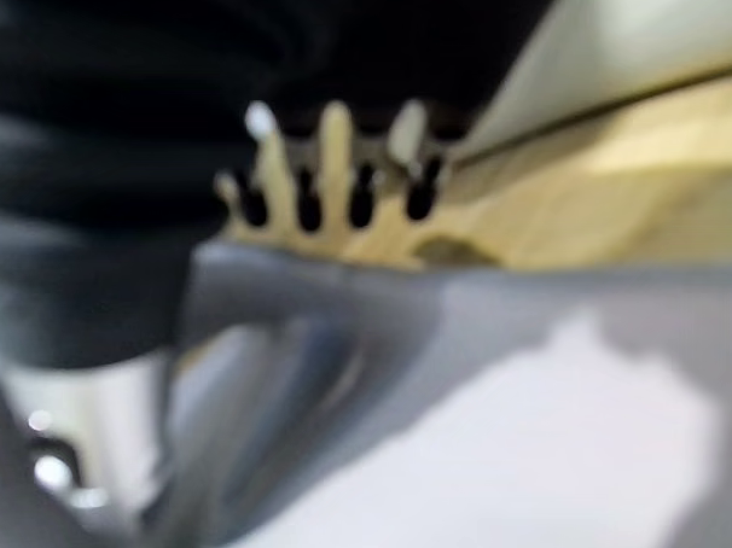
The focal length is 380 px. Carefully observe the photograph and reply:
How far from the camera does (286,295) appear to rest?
0.454 ft

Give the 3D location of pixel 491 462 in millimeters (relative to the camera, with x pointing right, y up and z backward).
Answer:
(30, -45, -92)

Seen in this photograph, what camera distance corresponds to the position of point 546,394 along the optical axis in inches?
3.77

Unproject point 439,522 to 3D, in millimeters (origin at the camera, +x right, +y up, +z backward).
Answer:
(17, -59, -89)

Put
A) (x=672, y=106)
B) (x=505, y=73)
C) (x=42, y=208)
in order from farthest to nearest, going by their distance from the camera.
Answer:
(x=672, y=106) > (x=505, y=73) > (x=42, y=208)

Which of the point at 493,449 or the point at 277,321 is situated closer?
the point at 493,449

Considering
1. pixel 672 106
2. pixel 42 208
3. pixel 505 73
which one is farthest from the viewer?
pixel 672 106

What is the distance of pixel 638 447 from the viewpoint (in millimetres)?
84

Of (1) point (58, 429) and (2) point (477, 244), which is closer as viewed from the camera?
(1) point (58, 429)

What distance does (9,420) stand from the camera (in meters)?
0.092

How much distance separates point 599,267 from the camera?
106 millimetres

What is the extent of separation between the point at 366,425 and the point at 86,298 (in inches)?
3.07

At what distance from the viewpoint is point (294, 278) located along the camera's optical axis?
13.9cm

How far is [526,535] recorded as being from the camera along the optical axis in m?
0.082

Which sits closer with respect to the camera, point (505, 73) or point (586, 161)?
point (505, 73)

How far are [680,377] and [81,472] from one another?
13.0 cm

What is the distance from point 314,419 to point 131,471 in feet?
0.170

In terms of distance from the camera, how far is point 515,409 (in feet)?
0.316

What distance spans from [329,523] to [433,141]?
0.102 meters

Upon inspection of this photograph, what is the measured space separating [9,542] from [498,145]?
191 millimetres

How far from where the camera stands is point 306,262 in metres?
0.139

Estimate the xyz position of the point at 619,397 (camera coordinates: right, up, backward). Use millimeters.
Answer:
(58, -29, -90)
